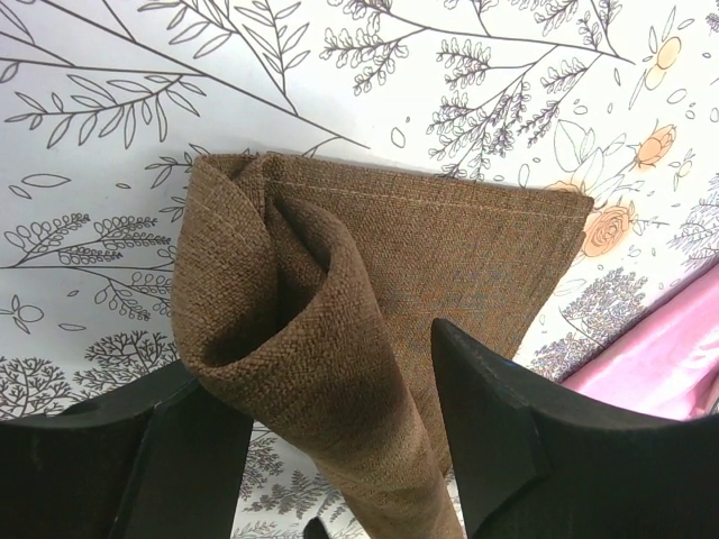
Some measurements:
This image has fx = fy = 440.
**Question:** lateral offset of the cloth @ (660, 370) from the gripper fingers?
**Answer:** 0.212 m to the right

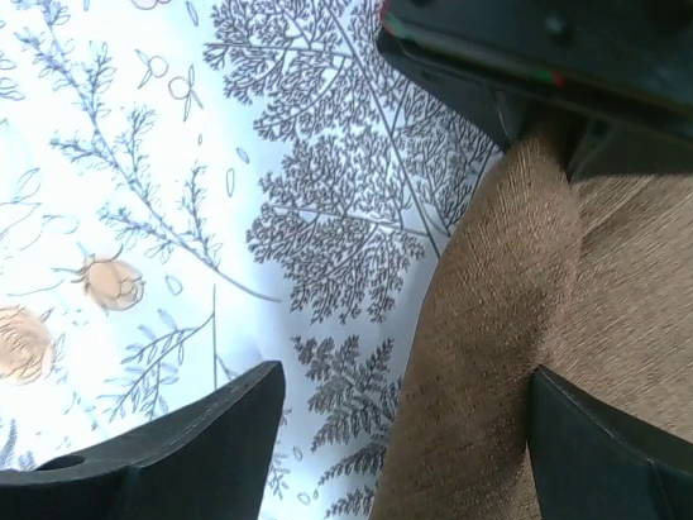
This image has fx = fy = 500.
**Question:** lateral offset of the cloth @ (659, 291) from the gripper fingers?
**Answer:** 0.089 m to the right

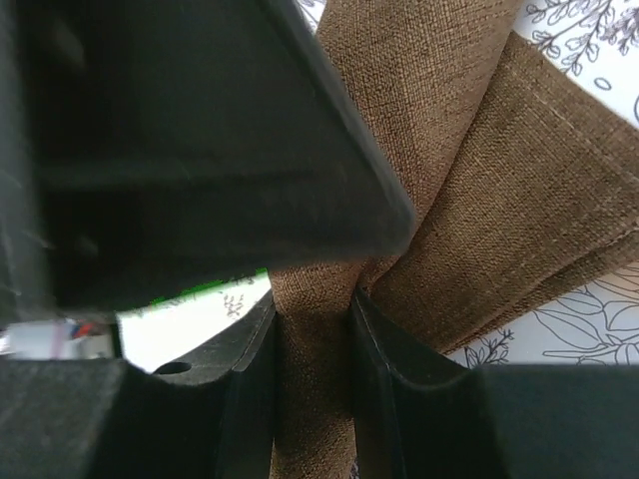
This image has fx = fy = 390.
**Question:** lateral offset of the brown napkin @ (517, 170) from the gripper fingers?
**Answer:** 0.058 m to the right

